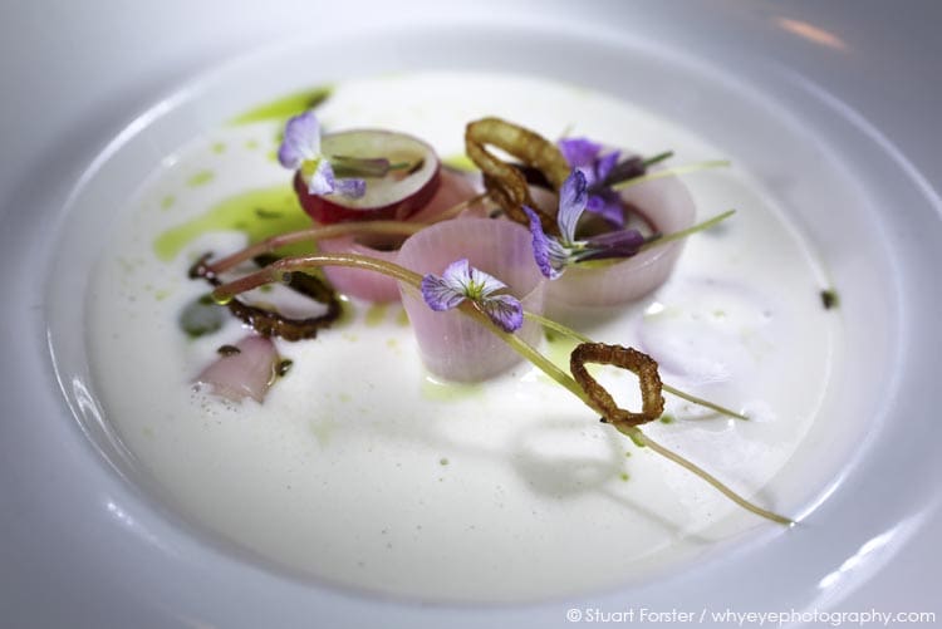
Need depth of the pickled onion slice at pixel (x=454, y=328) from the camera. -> 27.9 cm
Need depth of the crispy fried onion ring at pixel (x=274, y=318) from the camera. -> 29.7 cm
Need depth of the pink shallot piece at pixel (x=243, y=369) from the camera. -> 28.9 cm
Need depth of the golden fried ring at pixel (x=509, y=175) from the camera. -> 29.6 cm
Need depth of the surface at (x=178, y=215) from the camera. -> 32.5 cm
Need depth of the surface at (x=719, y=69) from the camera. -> 34.8 cm
